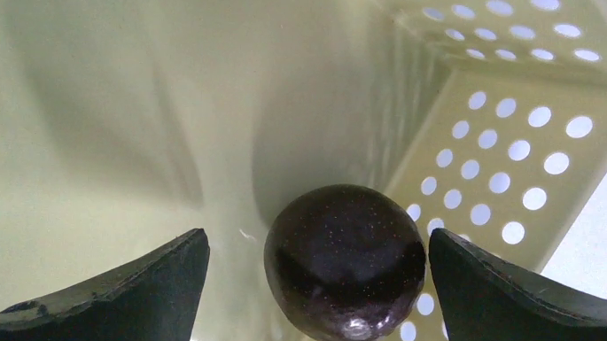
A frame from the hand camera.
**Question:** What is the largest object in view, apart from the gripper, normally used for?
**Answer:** It is normally used for holding, storing or carrying items.

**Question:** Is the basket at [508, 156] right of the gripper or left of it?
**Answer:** Right

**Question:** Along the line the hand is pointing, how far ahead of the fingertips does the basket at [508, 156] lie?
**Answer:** 1.0 in

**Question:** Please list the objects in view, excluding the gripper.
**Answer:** A dark rounded object and a beige perforated basket.

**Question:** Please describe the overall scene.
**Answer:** The camera looks closely into a beige plastic basket whose visible side has rows of round holes. A glossy, very dark rounded object rests inside it, between the two black fingers of a gripper. Soft shadows fall across the smooth pale surface of the basket.

